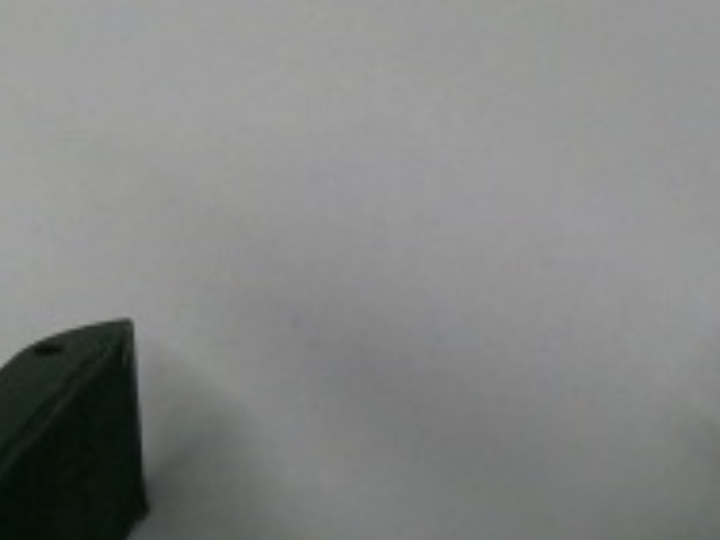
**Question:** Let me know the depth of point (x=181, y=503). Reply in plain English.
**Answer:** 10.2 centimeters from the camera.

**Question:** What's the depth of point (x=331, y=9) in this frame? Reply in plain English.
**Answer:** Around 14.6 centimeters.

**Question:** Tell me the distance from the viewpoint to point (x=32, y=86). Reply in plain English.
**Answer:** 13.8 centimeters from the camera.

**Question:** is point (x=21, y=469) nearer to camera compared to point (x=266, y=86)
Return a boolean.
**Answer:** true

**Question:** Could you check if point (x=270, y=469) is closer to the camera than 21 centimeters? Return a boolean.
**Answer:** true

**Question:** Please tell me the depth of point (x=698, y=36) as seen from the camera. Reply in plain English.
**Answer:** Roughly 14.2 centimeters.

